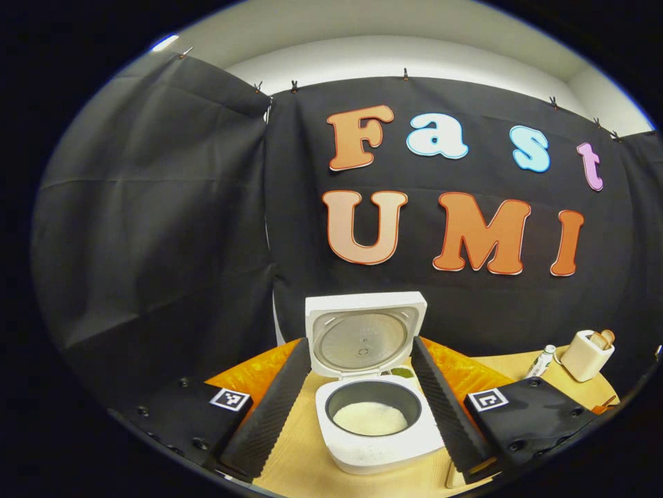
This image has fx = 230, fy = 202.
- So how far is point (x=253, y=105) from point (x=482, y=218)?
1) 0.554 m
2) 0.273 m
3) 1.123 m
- 3)
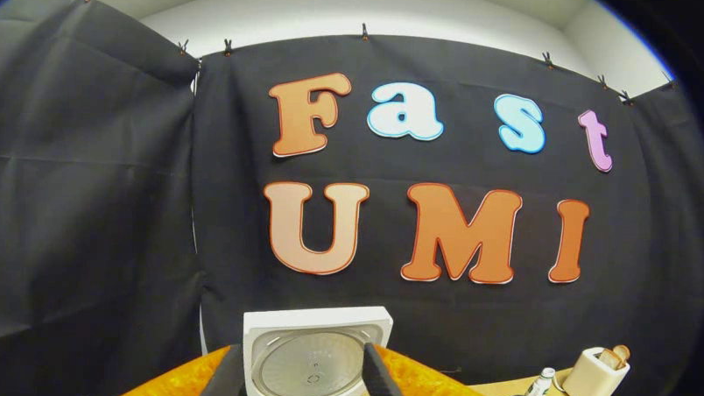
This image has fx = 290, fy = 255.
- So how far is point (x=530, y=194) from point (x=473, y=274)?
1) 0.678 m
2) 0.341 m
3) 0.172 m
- 2)
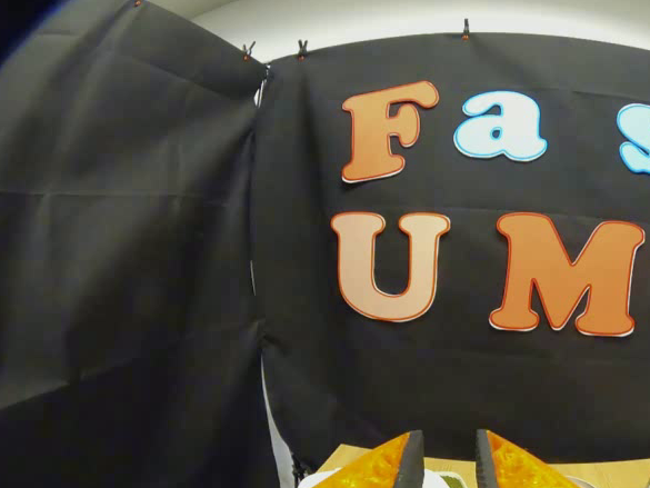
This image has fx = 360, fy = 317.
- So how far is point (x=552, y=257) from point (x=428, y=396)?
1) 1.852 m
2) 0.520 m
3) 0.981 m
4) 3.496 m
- 2)
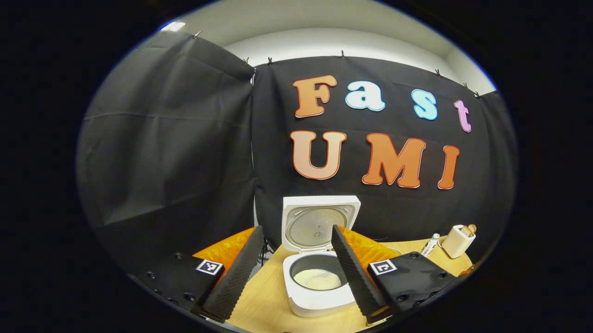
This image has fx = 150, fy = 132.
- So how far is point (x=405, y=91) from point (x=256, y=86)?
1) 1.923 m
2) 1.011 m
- 2)
